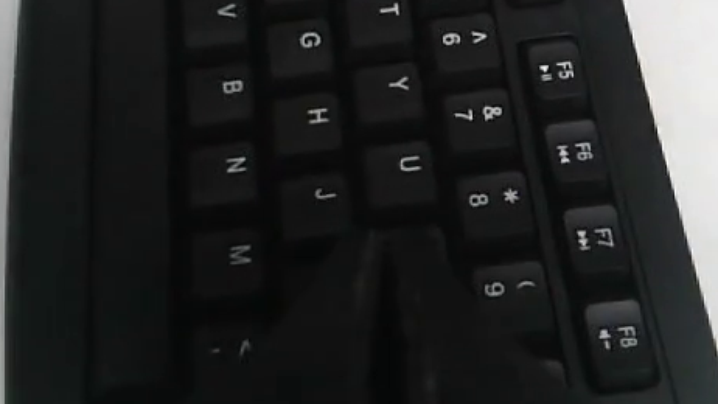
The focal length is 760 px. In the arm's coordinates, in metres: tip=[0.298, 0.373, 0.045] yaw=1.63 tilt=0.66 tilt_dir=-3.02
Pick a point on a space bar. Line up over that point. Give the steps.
Space bar: at (132, 341)
Spot straight below the gripper: (386, 329)
Error right in the image ≈ -0.051 m
Error up in the image ≈ -0.002 m
Image right, in the arm's axes = (cos(yaw), sin(yaw)) = (cos(1.63), sin(1.63)) = (-0.059, 0.998)
Image up, in the arm's axes = (-sin(yaw), cos(yaw)) = (-0.998, -0.059)
Move = error right * image right + error up * image up = -0.051 * (-0.059, 0.998) + (-0.002) * (-0.998, -0.059) = (0.005, -0.051) m
Target = tip + move = (0.298, 0.373) + (0.005, -0.051) = (0.303, 0.322) m
Length of the move = sqrt(0.005^2 + (-0.051)^2) = 0.051 m
Lined up already (within 0.02 m)? 0.051 >= 0.02, so no
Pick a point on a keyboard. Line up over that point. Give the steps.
Keyboard: at (322, 11)
Spot straight below the gripper: (386, 329)
Error right in the image ≈ -0.016 m
Error up in the image ≈ 0.072 m
Image right, in the arm's axes = (cos(yaw), sin(yaw)) = (cos(1.63), sin(1.63)) = (-0.059, 0.998)
Image up, in the arm's axes = (-sin(yaw), cos(yaw)) = (-0.998, -0.059)
Move = error right * image right + error up * image up = -0.016 * (-0.059, 0.998) + 0.072 * (-0.998, -0.059) = (-0.071, -0.020) m
Target = tip + move = (0.298, 0.373) + (-0.071, -0.020) = (0.227, 0.353) m
Length of the move = sqrt((-0.071)^2 + (-0.020)^2) = 0.074 m
Lined up already (within 0.02 m)? 0.074 >= 0.02, so no
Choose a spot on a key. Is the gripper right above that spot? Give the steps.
Key: at (622, 361)
Spot straight below the gripper: (386, 329)
Error right in the image ≈ 0.046 m
Error up in the image ≈ -0.005 m
Image right, in the arm's axes = (cos(yaw), sin(yaw)) = (cos(1.63), sin(1.63)) = (-0.059, 0.998)
Image up, in the arm's axes = (-sin(yaw), cos(yaw)) = (-0.998, -0.059)
Move = error right * image right + error up * image up = 0.046 * (-0.059, 0.998) + (-0.005) * (-0.998, -0.059) = (0.002, 0.046) m
Target = tip + move = (0.298, 0.373) + (0.002, 0.046) = (0.300, 0.419) m
Length of the move = sqrt(0.002^2 + 0.046^2) = 0.046 m
Lined up (within 0.02 m)? 0.046 >= 0.02, so no
